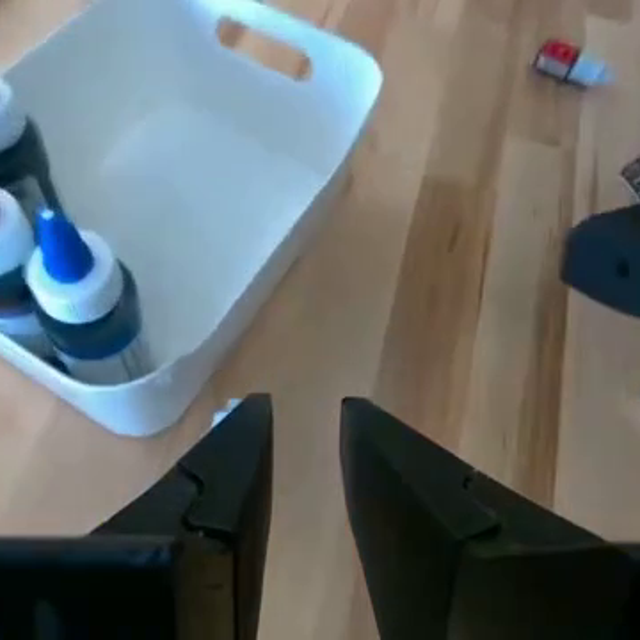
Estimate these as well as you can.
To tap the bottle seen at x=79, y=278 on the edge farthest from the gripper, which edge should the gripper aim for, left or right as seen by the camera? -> Left
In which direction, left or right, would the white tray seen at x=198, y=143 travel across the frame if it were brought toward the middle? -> Right
